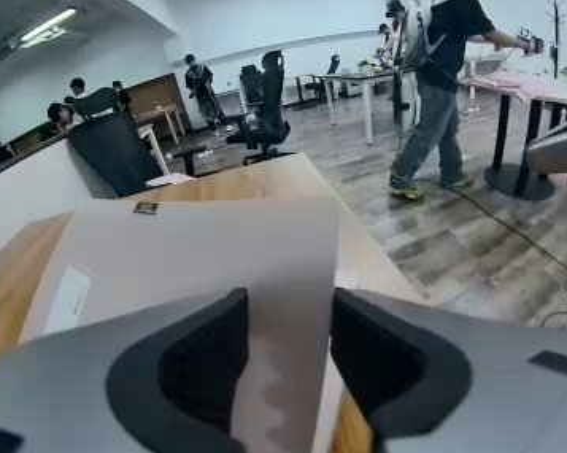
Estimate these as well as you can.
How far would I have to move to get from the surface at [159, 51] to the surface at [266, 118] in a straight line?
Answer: ~388.2 cm
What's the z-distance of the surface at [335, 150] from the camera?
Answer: ~254.6 cm
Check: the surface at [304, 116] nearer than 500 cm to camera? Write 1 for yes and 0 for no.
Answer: 1
